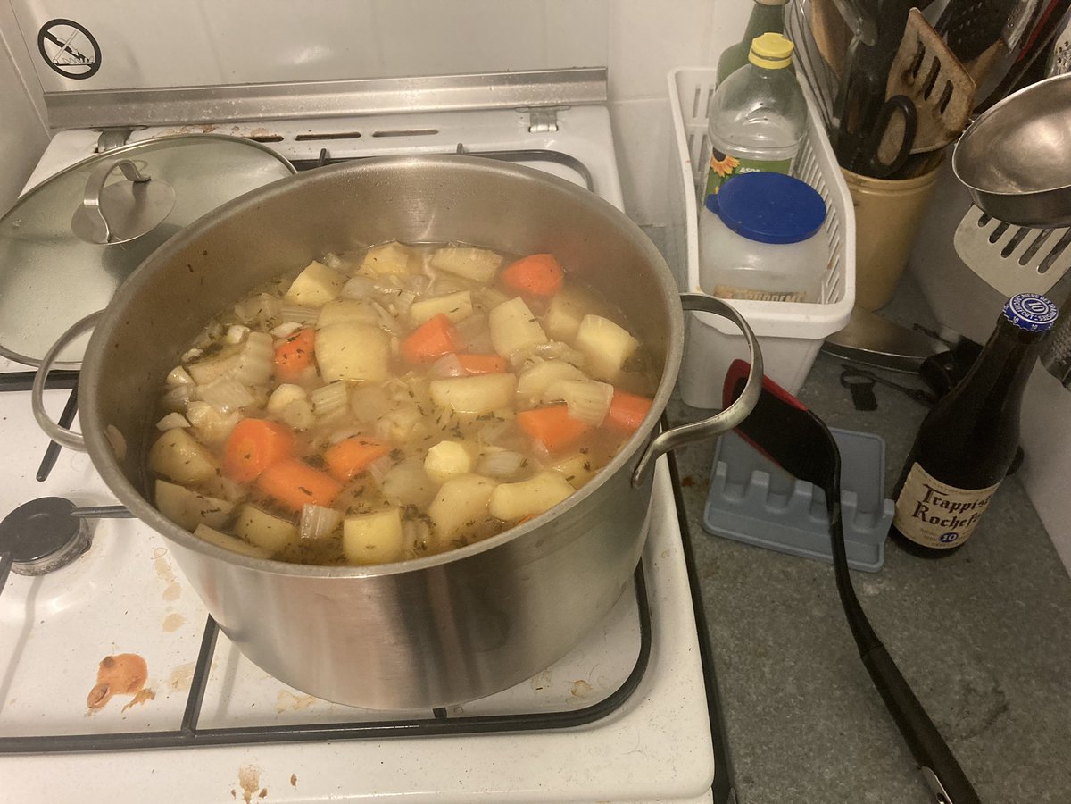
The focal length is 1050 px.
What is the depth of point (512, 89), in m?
0.925
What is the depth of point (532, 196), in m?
0.710
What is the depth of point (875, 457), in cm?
77.2
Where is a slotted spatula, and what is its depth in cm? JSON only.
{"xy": [931, 85], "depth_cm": 73.9}
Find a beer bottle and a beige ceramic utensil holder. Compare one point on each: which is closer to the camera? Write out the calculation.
Beer bottle: at (969, 436), depth ≈ 69.2 cm
Beige ceramic utensil holder: at (884, 230), depth ≈ 81.9 cm
Comparison: 69.2 < 81.9
Answer: beer bottle
